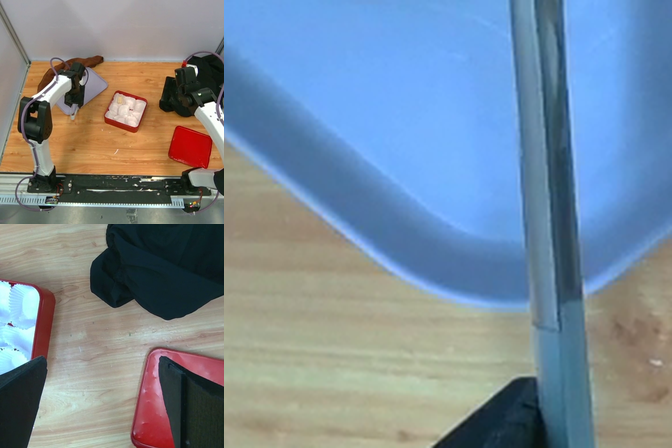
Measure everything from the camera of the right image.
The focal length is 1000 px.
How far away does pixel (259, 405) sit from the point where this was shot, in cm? 26.4 cm
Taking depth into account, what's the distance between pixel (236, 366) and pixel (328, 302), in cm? 3.5 cm
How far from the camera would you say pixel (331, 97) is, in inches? 8.1 in
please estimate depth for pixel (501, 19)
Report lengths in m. 0.186 m
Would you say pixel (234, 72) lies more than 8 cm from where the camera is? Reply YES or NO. YES
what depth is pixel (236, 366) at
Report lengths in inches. 10.2 in
